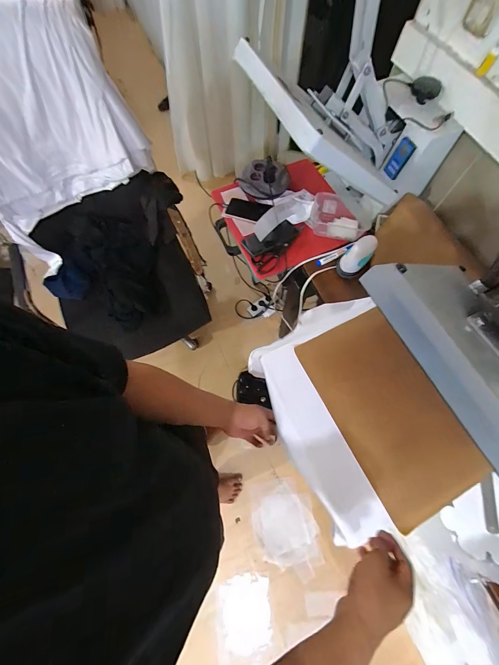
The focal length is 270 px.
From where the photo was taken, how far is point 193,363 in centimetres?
155.0

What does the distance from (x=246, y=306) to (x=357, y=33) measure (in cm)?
117.0

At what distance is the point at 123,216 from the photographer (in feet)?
3.787

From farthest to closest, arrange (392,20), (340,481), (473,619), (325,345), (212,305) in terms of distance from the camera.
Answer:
(212,305), (473,619), (392,20), (325,345), (340,481)

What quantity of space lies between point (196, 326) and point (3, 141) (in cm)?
85.1

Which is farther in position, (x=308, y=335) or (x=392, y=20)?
(x=392, y=20)

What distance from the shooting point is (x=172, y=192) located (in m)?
1.143

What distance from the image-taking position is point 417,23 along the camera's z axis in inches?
29.02

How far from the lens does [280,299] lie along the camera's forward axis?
1.598 metres

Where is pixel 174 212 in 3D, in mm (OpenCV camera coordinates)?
(-294, -475, 1086)

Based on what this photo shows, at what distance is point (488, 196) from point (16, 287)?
1714mm

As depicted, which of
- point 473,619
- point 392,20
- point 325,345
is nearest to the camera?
point 325,345

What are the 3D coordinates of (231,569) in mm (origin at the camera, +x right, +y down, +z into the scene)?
(-69, 985, 1146)

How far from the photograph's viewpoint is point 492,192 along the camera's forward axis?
74.5 centimetres

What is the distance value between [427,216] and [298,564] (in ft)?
4.835

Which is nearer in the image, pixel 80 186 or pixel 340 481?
pixel 340 481

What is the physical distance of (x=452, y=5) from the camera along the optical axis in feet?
2.198

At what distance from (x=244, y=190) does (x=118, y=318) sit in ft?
2.533

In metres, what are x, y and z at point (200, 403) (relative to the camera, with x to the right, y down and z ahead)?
(-0.094, 0.138, 0.532)

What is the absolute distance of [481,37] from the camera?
64.5 cm

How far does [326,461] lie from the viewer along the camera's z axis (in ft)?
1.726

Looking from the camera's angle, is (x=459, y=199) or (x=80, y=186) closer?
(x=459, y=199)

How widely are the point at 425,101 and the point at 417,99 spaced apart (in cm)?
2.7
